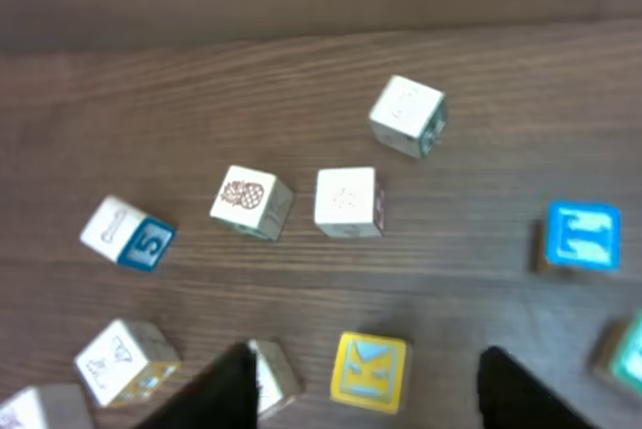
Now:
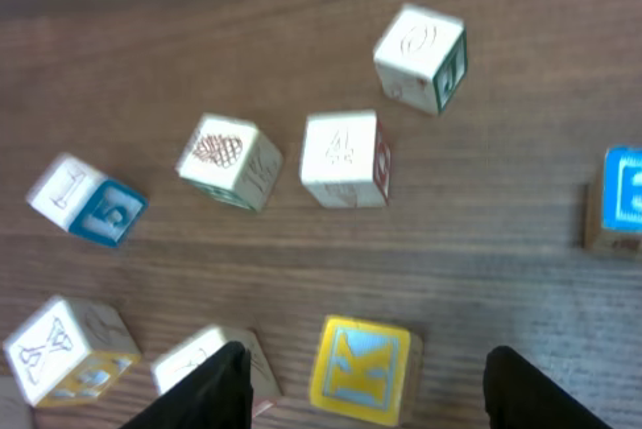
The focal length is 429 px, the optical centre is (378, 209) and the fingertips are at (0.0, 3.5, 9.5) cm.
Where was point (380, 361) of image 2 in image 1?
[383, 364]
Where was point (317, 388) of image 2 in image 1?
[335, 386]
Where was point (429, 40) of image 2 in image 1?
[414, 108]
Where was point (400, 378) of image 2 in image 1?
[399, 376]
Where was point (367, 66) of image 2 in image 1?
[361, 115]
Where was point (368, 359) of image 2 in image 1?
[373, 363]
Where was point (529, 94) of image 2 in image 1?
[493, 143]
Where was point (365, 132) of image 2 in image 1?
[366, 184]
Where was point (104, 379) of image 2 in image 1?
[154, 383]
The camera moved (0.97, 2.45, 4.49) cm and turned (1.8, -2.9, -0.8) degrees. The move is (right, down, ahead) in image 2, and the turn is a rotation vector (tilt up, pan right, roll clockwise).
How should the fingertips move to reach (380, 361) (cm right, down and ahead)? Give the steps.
Same point in image 1: (383, 364)
Lens distortion: small
With the camera's turn undone = (383, 364) rotated by (-1.8, 2.9, 0.8) degrees = (403, 380)
Disparity in x = 403 − 380 = 23 px
Pixels from centre = 403 − 378 = 25 px
Depth = (focal length × move right − pixels from centre × move ahead) ÷ disparity = (429 × 0.97 − 25 × 4.49) ÷ 23 = (416.13 − 112.25) ÷ 23 = 303.88 ÷ 23 = 13.2 cm
Right of the camera = (x − centre x) × depth ÷ focal length = (380 − 378) × 13.2 ÷ 429 = 0.1 cm
Down from the camera = (y − centre y) × depth ÷ focal length = (361 − 209) × 13.2 ÷ 429 = 4.7 cm
Offset = (right, down, depth) − fingertips = (0.1, 4.7, 13.2) − (0.0, 3.5, 9.5) = (0.1, 1.2, 3.7) cm
Would closing now pinch that exact spot? no
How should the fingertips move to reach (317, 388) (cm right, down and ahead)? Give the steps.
Same point in image 1: (335, 386)
Lens distortion: small
With the camera's turn undone = (335, 386) rotated by (-1.8, 2.9, 0.8) degrees = (354, 401)
Disparity in x = 354 − 317 = 37 px
Pixels from centre = 354 − 378 = -24 px
Depth = (focal length × move right − pixels from centre × move ahead) ÷ disparity = (429 × 0.97 − (-24) × 4.49) ÷ 37 = (416.13 − (-107.76)) ÷ 37 = 523.89 ÷ 37 = 14.2 cm
Right of the camera = (x − centre x) × depth ÷ focal length = (317 − 378) × 14.2 ÷ 429 = -2.0 cm
Down from the camera = (y − centre y) × depth ÷ focal length = (388 − 209) × 14.2 ÷ 429 = 5.9 cm
Offset = (right, down, depth) − fingertips = (-2.0, 5.9, 14.2) − (0.0, 3.5, 9.5) = (-2.0, 2.4, 4.7) cm
Would closing now pinch that exact spot? no
